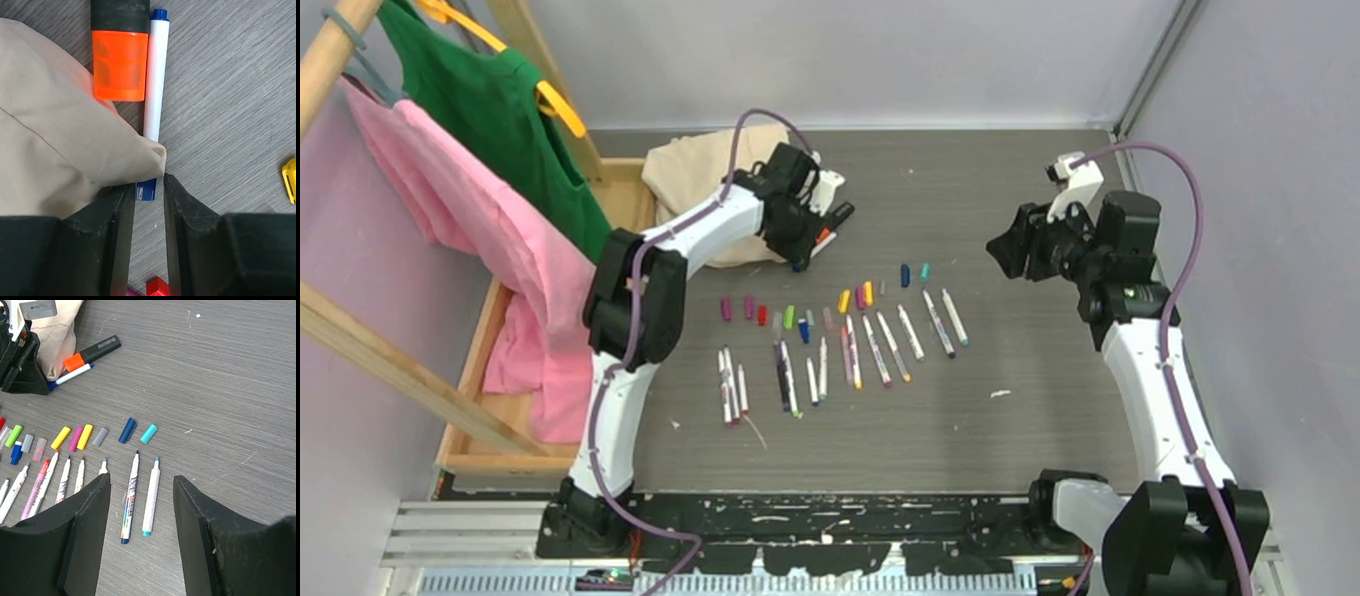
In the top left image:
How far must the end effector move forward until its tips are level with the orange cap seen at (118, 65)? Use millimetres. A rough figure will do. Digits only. 22
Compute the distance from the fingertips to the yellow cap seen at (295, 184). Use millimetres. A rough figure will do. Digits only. 97
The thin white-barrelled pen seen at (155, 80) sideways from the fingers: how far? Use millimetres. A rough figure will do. right: 4
